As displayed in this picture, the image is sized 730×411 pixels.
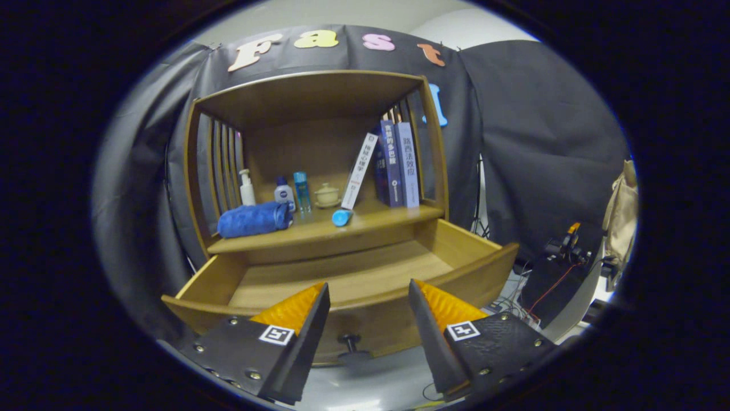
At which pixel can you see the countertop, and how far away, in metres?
(319, 231), 0.350 metres

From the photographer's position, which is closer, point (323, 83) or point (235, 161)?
point (323, 83)

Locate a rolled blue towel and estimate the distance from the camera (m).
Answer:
(254, 219), 0.344 m

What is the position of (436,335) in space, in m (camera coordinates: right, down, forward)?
(0.032, 0.068, 0.067)

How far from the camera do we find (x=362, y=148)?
0.487 metres

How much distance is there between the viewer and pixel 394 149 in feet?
1.485

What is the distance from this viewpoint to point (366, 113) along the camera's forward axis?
597 millimetres

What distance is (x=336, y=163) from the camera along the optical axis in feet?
2.109

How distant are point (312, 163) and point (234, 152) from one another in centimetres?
28.6

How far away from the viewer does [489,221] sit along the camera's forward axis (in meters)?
1.004

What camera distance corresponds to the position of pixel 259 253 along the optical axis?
42.8 centimetres

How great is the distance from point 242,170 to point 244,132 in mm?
200

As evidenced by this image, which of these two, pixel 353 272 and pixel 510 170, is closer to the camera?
pixel 353 272

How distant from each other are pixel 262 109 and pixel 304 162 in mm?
275

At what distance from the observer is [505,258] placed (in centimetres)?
20.3

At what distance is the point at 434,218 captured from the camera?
0.402 meters

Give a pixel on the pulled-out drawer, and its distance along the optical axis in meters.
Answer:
(365,273), 0.383 meters

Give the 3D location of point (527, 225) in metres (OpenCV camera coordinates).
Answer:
(0.873, 0.080, 0.753)

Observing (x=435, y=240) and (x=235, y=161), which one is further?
(x=235, y=161)

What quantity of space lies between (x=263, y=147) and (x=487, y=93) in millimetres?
1266
